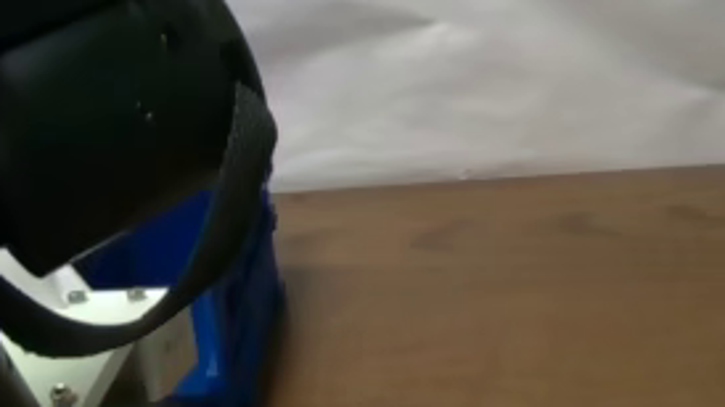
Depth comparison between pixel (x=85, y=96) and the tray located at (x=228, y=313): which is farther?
tray located at (x=228, y=313)
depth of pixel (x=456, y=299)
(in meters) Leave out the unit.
0.458
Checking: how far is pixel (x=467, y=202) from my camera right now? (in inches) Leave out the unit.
22.2
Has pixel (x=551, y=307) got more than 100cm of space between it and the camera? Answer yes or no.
No.
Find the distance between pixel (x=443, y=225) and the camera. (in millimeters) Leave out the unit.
541
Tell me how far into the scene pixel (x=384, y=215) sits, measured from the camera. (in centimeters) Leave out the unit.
56.1
